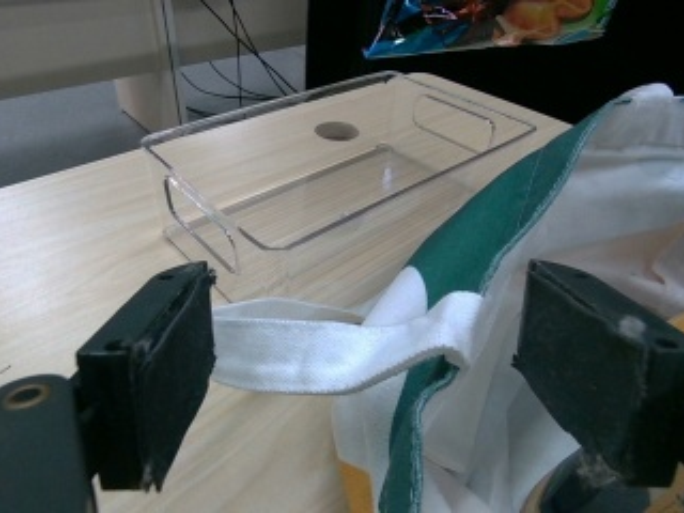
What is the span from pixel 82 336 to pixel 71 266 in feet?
0.230

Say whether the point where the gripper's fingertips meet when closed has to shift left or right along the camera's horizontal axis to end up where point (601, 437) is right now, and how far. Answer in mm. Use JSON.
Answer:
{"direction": "right", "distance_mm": 35}

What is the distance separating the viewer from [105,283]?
0.307 meters

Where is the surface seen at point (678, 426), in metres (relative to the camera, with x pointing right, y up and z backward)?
(0.048, -0.024, -0.067)

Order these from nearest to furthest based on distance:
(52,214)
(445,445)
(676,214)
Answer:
(445,445) → (676,214) → (52,214)

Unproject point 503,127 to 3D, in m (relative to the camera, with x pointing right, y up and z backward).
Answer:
(0.131, 0.106, -0.381)

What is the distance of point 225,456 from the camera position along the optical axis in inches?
8.80

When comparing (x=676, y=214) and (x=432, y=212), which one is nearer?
(x=676, y=214)

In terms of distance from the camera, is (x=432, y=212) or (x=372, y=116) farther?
(x=372, y=116)

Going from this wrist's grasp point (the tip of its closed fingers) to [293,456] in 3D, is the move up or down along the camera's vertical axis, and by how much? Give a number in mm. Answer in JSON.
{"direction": "down", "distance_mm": 90}

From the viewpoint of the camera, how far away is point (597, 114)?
191mm

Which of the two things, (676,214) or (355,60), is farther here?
(355,60)

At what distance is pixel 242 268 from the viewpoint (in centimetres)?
26.1

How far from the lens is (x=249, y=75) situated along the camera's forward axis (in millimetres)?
1952

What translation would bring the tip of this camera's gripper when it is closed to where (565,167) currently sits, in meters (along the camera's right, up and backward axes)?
(0.074, 0.040, -0.056)

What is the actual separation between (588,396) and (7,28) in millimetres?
1566

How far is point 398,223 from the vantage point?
15.11 inches

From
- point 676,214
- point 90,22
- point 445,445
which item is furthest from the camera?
point 90,22

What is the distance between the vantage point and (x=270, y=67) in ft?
5.852

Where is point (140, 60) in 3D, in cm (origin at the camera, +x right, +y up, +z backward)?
(-64.6, 62.6, -146.2)

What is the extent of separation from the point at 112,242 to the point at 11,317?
0.278 ft

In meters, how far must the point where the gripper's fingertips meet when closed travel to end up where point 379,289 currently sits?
0.209

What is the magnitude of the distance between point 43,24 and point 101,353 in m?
1.546

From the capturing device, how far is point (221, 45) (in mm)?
1595

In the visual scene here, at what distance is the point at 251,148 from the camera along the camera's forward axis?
1.514 ft

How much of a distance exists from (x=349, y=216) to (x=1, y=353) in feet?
0.698

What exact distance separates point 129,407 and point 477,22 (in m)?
0.245
